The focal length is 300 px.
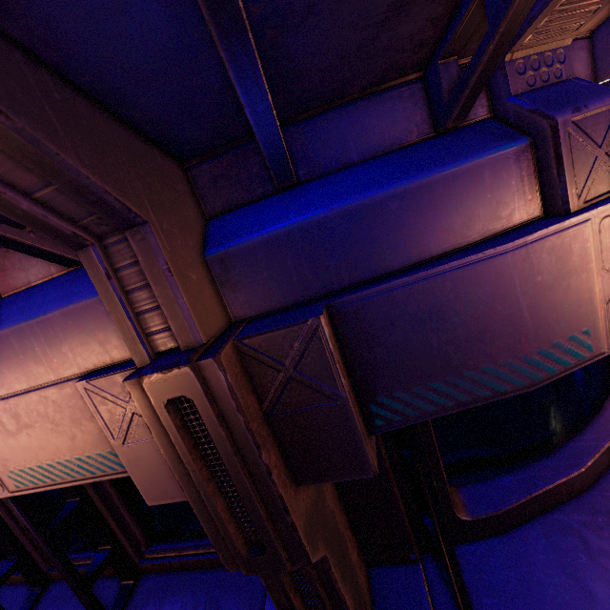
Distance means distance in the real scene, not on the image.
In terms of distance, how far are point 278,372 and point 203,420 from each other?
1.06ft

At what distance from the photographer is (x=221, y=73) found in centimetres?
99

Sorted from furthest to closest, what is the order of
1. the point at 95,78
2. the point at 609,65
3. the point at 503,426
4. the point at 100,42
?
the point at 503,426 > the point at 609,65 > the point at 95,78 > the point at 100,42

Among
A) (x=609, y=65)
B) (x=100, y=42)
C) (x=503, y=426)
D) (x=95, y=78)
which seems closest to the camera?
(x=100, y=42)

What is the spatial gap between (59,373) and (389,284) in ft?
5.48

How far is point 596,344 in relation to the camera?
1.33 metres

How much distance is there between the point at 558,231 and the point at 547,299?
271mm

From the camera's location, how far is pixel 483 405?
2.25 m

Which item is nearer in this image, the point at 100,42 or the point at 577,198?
the point at 100,42

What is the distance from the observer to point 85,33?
0.78 meters

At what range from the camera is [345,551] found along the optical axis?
181 cm

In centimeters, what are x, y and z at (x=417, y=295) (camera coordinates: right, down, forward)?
(45, -4, 121)

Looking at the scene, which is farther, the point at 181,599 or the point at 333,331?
the point at 181,599

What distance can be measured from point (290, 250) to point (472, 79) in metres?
0.90

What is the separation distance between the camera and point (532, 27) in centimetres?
117

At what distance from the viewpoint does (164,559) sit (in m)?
2.80

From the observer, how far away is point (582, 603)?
1835 millimetres

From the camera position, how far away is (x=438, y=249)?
4.29 feet

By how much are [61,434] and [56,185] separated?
1506mm

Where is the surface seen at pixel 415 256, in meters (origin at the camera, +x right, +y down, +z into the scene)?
(0.47, -0.21, 1.30)

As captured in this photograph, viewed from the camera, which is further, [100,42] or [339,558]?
[339,558]

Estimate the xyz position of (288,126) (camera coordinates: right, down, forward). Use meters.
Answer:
(-0.07, -0.77, 1.31)

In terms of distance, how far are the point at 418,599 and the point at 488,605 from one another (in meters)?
0.43
